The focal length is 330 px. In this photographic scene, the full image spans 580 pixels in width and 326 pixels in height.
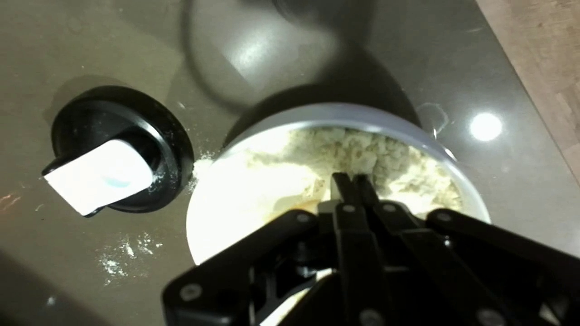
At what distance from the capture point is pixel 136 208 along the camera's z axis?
0.801 ft

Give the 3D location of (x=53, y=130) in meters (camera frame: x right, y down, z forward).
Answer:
(-0.160, -0.022, 0.223)

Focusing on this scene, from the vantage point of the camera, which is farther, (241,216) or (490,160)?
(490,160)

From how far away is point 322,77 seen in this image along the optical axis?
0.201m

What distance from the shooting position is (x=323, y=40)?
0.190 metres

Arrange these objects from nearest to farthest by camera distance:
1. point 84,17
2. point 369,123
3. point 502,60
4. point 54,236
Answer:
point 369,123, point 502,60, point 84,17, point 54,236

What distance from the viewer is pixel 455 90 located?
19.4 cm

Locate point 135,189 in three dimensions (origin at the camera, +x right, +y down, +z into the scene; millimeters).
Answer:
(-96, 16, 205)

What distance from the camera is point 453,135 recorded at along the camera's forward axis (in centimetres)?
20.8

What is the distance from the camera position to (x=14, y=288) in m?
0.364

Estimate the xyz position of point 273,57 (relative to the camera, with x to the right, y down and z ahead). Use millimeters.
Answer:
(-11, -64, 199)

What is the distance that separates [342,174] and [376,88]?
6.9 centimetres

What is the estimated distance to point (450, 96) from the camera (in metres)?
0.196

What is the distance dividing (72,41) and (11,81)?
0.064m

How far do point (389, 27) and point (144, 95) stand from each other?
15.9 centimetres

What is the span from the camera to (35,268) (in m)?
0.342

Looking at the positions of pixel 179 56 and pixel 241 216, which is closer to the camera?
pixel 241 216

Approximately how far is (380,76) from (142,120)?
0.487 ft

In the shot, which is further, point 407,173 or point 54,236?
point 54,236

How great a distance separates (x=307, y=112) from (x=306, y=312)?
3.75 inches

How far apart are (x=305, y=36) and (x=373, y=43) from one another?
0.039m

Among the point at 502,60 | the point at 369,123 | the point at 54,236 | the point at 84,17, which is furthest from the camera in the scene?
the point at 54,236

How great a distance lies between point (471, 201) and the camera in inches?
6.07
